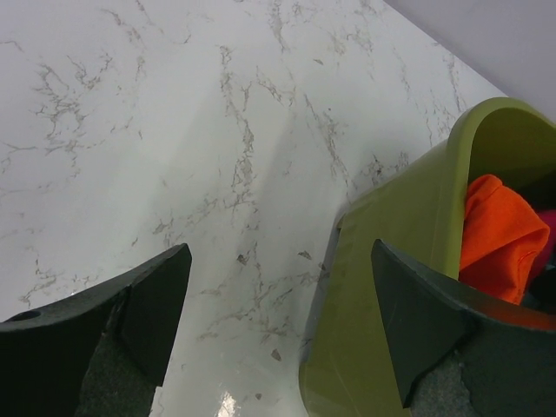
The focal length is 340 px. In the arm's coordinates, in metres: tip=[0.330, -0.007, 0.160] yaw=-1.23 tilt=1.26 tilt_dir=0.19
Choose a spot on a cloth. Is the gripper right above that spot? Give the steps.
Cloth: pixel (505, 234)
Where the gripper would land: (206, 289)
Gap right in the image ~ 0.108 m
Gap up in the image ~ 0.011 m
Image right, in the arm's axes = (cos(yaw), sin(yaw)) = (cos(-1.23), sin(-1.23)) = (0.334, -0.942)
Image up, in the arm's axes = (-sin(yaw), cos(yaw)) = (0.942, 0.334)
Move = gap right * image right + gap up * image up = 0.108 * (0.334, -0.942) + 0.011 * (0.942, 0.334) = (0.046, -0.098) m
Goal = tip + move = (0.330, -0.007) + (0.046, -0.098) = (0.376, -0.105) m
Length of the move = sqrt(0.046**2 + (-0.098)**2) = 0.108 m
Lined up (within 0.02 m)? 0.108 >= 0.02, so no
